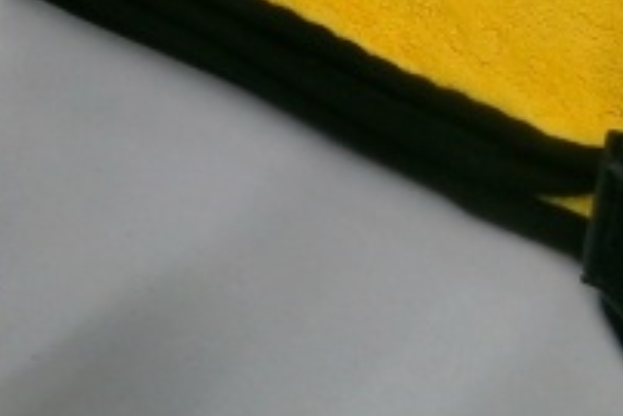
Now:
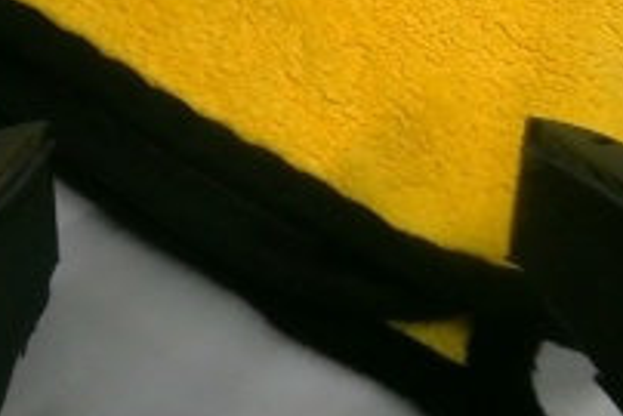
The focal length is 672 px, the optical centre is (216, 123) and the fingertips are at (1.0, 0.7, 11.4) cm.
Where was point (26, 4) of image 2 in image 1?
[280, 7]
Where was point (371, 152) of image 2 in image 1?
[518, 93]
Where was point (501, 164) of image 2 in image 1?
[604, 99]
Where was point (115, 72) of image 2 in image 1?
[346, 47]
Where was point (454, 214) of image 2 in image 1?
[581, 129]
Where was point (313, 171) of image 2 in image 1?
[486, 102]
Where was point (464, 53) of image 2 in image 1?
[563, 33]
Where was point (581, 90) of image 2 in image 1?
out of view
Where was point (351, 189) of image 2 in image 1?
[513, 113]
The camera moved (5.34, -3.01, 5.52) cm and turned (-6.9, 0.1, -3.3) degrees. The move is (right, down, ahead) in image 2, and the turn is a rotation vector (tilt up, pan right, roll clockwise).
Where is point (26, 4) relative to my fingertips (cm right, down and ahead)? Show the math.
Match in image 1: (280, 7)
Lens distortion: small
Corrected for the turn = (280, 7) rotated by (6.9, -0.1, 3.3) degrees = (290, -74)
Parallax in x = 290 - 26 = 264 px
Pixels from centre = 290 - 216 = 74 px
Depth = (focal length × move right - pixels from centre × move ahead) / parallax = (672 × 5.34 - 74 × 5.52) / 264 = (3588.48 - 408.48) / 264 = 3180 / 264 = 12.0 cm
Right of the camera = (x - centre x) × depth / focal length = (26 - 216) × 12.0 / 672 = -3.4 cm
Down from the camera = (y - centre y) × depth / focal length = (4 - 123) × 12.0 / 672 = -2.1 cm
From the fingertips = (right, down, depth) - fingertips = (-3.4, -2.1, 12.0) - (1.0, 0.7, 11.4) = (-4.4, -2.8, 0.6) cm
Between the fingers? no
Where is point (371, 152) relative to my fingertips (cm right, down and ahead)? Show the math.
Match in image 1: (518, 93)
Lens distortion: small
Corrected for the turn = (518, 93) rotated by (6.9, -0.1, 3.3) degrees = (524, 29)
Parallax in x = 524 - 371 = 153 px
Pixels from centre = 524 - 216 = 308 px
Depth = (focal length × move right - pixels from centre × move ahead) / parallax = (672 × 5.34 - 308 × 5.52) / 153 = (3588.48 - 1700.16) / 153 = 1888.32 / 153 = 12.3 cm
Right of the camera = (x - centre x) × depth / focal length = (371 - 216) × 12.3 / 672 = 2.8 cm
Down from the camera = (y - centre y) × depth / focal length = (152 - 123) × 12.3 / 672 = 0.5 cm
From the fingertips = (right, down, depth) - fingertips = (2.8, 0.5, 12.3) - (1.0, 0.7, 11.4) = (1.8, -0.2, 0.9) cm
Between the fingers? maybe
